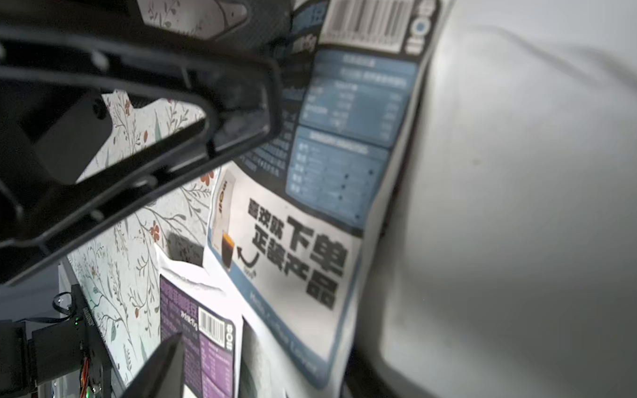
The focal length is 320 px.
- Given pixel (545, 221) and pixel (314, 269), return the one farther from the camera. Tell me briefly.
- As for pixel (545, 221) and pixel (314, 269), the farther away is pixel (314, 269).
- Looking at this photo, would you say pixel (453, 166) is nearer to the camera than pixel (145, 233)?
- Yes.
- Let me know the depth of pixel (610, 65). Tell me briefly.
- In this image, the depth of pixel (610, 65) is roughly 2.5 inches.
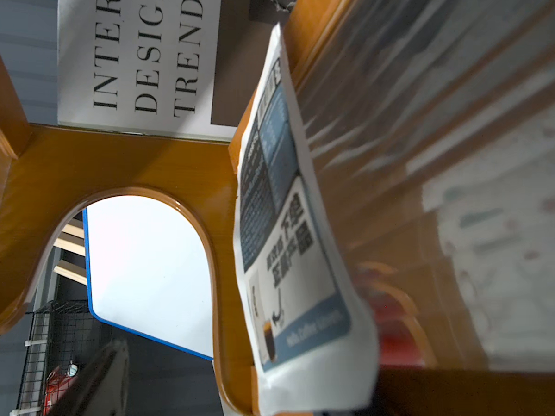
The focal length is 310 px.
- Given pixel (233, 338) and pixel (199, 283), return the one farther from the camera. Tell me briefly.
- As for pixel (233, 338) and pixel (199, 283), the farther away is pixel (199, 283).
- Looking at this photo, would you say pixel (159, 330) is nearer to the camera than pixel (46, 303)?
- Yes.
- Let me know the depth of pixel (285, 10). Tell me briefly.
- In this image, the depth of pixel (285, 10) is roughly 8.1 inches.
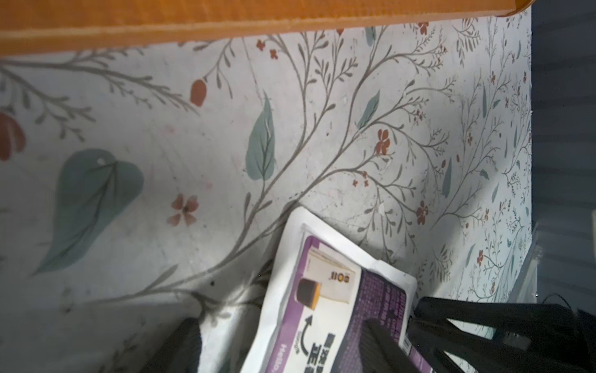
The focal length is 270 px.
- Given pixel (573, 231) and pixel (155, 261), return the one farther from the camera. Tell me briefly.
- As for pixel (573, 231) and pixel (155, 261), the farther away is pixel (573, 231).
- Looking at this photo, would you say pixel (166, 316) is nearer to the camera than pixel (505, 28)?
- Yes.
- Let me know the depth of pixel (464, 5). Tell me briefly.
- In this image, the depth of pixel (464, 5) is roughly 6.8 inches.
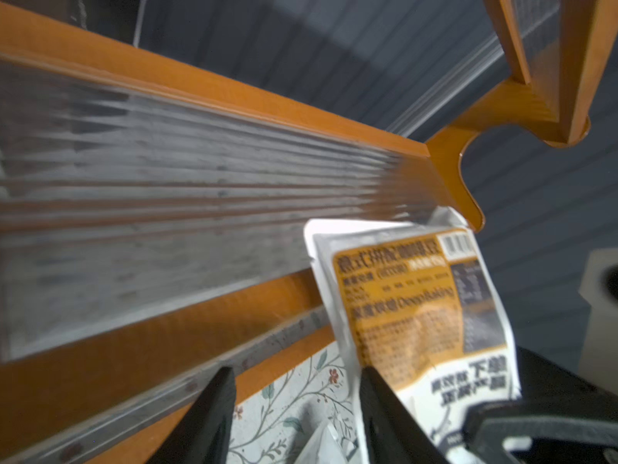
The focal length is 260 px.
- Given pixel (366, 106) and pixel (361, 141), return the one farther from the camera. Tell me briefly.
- As for pixel (366, 106) and pixel (361, 141), the farther away is pixel (366, 106).
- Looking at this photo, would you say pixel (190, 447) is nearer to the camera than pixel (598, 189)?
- Yes.
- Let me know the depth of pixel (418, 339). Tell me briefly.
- In this image, the depth of pixel (418, 339) is roughly 4.3 inches.
